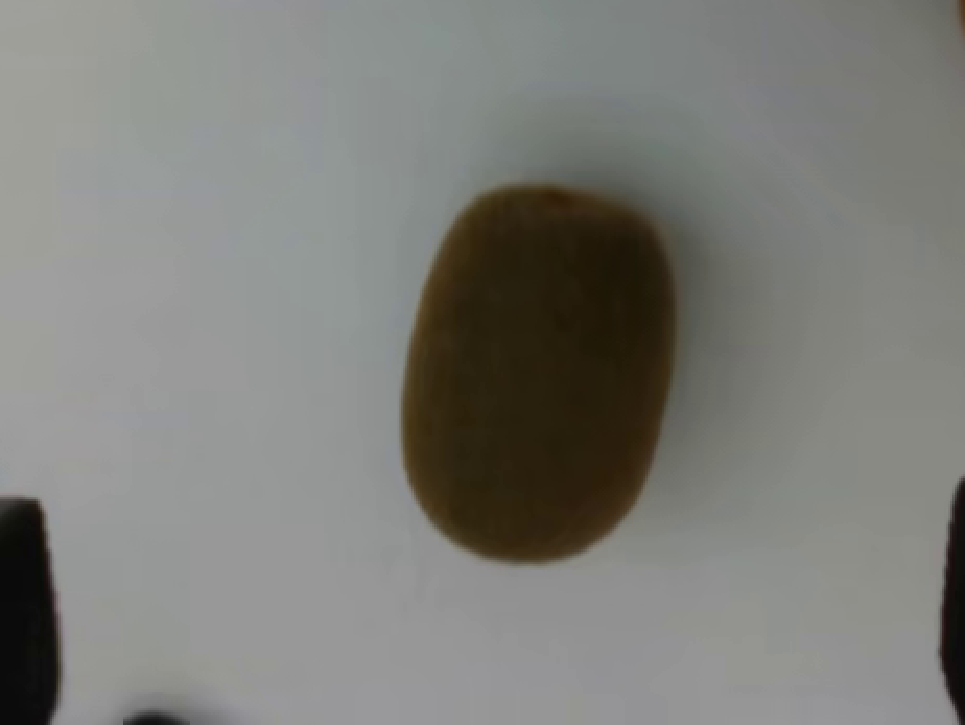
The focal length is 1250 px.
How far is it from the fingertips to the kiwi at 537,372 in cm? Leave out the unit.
12.3
